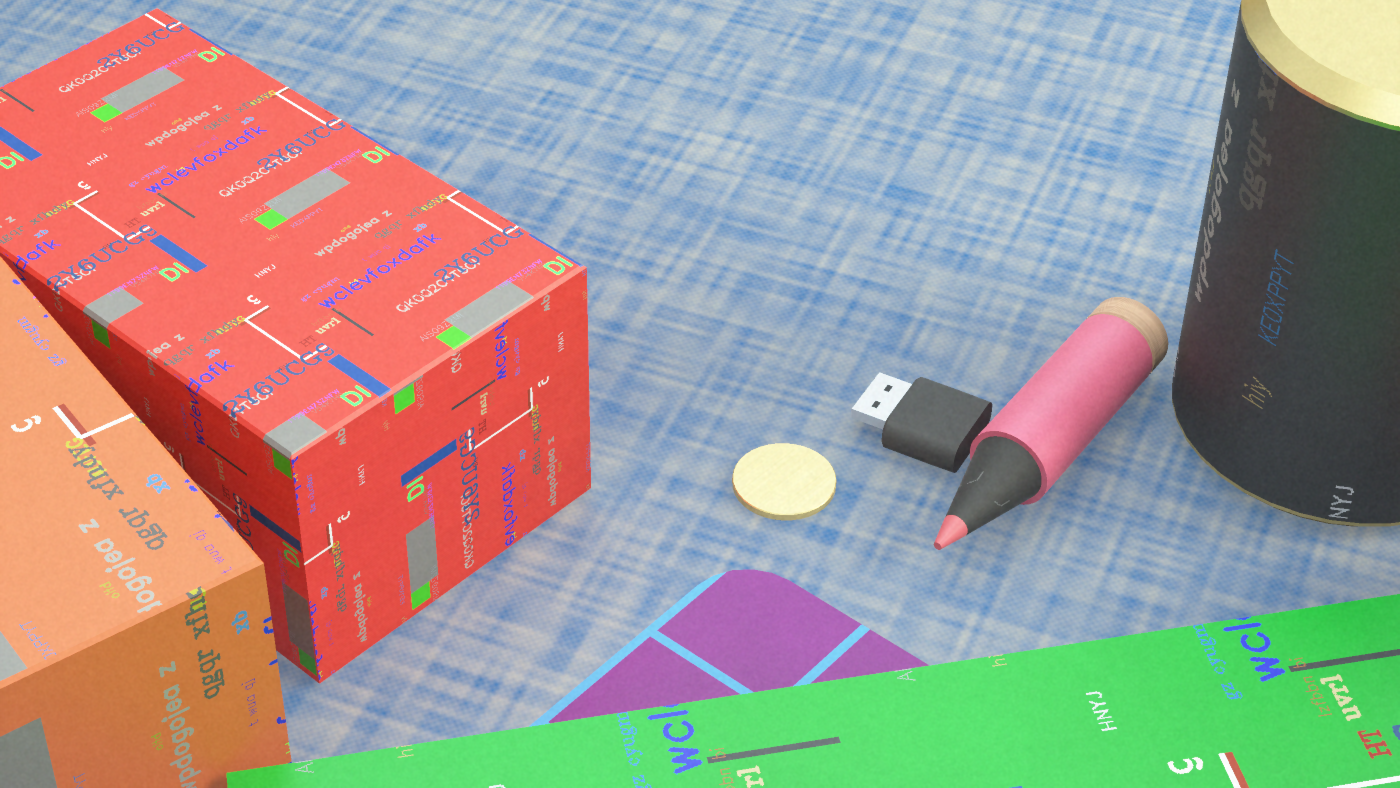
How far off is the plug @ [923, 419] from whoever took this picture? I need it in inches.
About 22.2 inches.
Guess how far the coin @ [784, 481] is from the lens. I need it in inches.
That's 21.9 inches.
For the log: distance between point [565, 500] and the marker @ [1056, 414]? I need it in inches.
It comes to 4.2 inches.
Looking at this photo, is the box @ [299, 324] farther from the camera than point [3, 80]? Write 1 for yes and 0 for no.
0
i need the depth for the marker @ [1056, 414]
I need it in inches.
Roughly 21.7 inches.
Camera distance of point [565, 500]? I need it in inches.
Approximately 21.7 inches.
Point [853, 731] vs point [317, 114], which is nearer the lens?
Should be point [853, 731].
